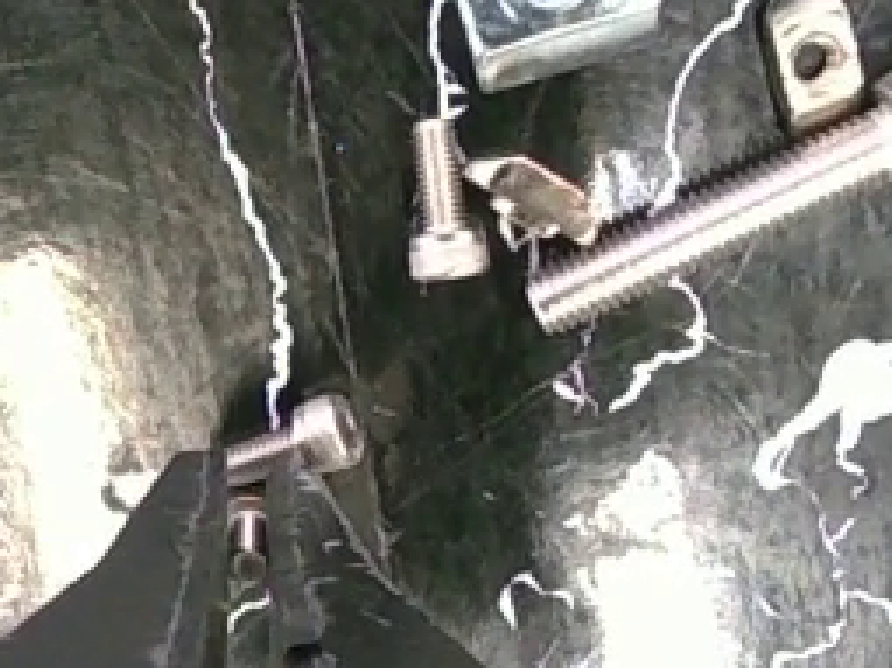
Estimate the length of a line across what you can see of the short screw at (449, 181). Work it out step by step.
Actual size ≈ 1.7 cm
Edge pixels: (449, 120), (449, 278)
Size in pixels = 278 - 120 = 158 px
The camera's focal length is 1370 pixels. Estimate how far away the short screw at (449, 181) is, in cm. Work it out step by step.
Depth = focal length × actual size / size in pixels = 1370 × 1.7 / 158 = 14.7 cm
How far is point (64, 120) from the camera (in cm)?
15.3
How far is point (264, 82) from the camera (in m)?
0.150
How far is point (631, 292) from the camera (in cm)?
14.4
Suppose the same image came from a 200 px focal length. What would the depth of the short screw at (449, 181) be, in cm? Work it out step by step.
Depth = focal length × actual size / size in pixels = 200 × 1.7 / 158 = 2.2 cm
